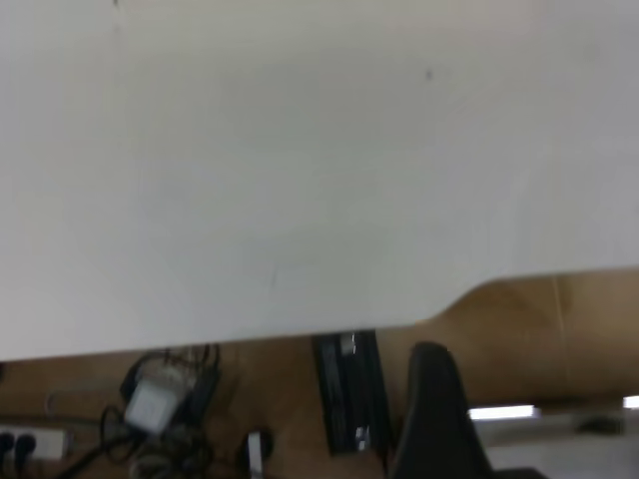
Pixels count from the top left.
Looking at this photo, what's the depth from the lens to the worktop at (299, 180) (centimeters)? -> Roughly 40.9 centimeters
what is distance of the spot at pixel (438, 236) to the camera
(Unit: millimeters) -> Roughly 403 millimeters
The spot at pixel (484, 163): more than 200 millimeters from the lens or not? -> Yes
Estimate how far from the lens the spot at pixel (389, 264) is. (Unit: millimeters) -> Roughly 402 millimeters
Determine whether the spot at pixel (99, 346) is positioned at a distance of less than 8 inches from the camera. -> No
